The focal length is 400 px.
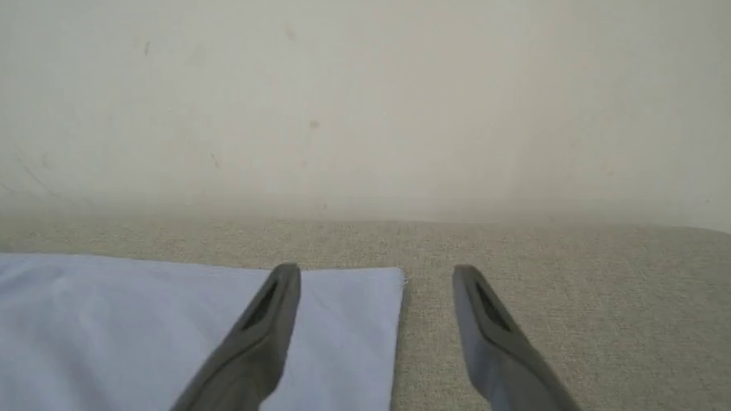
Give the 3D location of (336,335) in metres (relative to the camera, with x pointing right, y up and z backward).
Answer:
(-0.019, -0.085, -0.260)

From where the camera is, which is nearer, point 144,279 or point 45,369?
point 45,369

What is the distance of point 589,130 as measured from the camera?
391 millimetres

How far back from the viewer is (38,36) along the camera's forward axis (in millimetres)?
395

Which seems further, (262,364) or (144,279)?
(144,279)

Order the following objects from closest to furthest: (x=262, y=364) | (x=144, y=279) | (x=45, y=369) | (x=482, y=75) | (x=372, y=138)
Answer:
(x=262, y=364)
(x=45, y=369)
(x=144, y=279)
(x=482, y=75)
(x=372, y=138)

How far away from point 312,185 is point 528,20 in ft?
0.906

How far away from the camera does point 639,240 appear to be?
13.40 inches

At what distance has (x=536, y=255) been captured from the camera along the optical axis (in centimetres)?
32.4

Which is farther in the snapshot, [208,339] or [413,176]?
[413,176]

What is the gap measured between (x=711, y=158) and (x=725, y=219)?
9.7 centimetres

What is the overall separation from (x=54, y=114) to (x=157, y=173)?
0.400ft

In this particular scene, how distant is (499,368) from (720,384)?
25.4 centimetres

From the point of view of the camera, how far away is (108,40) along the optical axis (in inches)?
15.31

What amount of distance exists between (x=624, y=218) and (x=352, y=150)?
322 millimetres

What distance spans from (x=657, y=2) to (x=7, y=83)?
2.071 ft

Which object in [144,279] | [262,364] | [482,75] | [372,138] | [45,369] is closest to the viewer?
[262,364]

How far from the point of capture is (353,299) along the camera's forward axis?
0.285 m

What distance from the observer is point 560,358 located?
0.793 ft

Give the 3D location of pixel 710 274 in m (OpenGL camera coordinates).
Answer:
(0.277, -0.055, -0.305)

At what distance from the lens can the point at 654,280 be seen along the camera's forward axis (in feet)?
0.980

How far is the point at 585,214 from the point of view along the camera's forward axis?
1.495 ft

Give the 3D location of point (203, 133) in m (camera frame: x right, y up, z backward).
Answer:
(-0.177, 0.078, -0.446)
